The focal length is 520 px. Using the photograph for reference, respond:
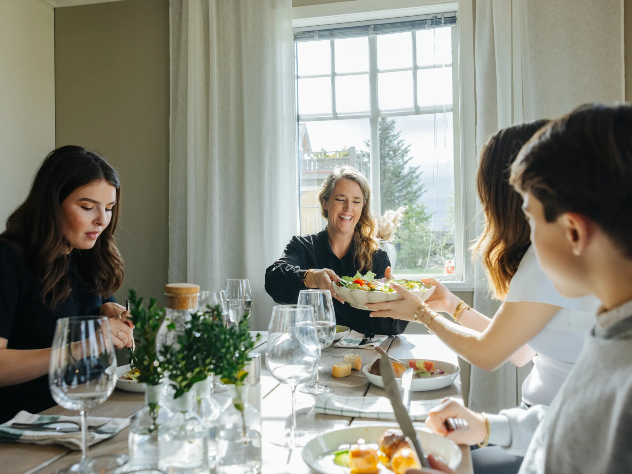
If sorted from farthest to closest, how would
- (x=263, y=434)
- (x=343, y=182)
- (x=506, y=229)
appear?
(x=343, y=182), (x=506, y=229), (x=263, y=434)

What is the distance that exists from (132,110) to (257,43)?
1010mm

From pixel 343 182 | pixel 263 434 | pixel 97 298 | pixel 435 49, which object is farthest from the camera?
pixel 435 49

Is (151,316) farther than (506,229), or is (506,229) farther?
(506,229)

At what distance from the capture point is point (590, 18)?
2.83 m

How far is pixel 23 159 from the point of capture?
338cm

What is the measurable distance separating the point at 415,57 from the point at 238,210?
1517 mm

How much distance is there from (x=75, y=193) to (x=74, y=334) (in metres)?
1.03

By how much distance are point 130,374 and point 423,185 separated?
2382 millimetres

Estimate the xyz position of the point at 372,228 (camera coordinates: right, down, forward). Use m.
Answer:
(0.30, -0.04, 2.78)

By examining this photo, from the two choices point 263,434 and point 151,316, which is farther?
point 263,434

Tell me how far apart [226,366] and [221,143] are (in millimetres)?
2757

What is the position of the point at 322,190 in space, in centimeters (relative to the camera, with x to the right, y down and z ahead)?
(4, -26, 284)

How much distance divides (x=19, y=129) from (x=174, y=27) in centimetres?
120

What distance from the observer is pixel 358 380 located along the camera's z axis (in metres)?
1.37

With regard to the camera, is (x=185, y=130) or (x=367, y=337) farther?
(x=185, y=130)

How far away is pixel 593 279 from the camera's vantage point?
27.1 inches

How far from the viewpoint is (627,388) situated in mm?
590

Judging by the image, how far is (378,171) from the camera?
11.2 feet

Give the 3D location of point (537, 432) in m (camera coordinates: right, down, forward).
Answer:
(0.35, 0.31, 0.82)

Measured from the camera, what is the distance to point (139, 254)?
3589 mm

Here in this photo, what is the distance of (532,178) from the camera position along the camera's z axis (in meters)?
0.68

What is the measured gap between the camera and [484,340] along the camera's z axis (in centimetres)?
130
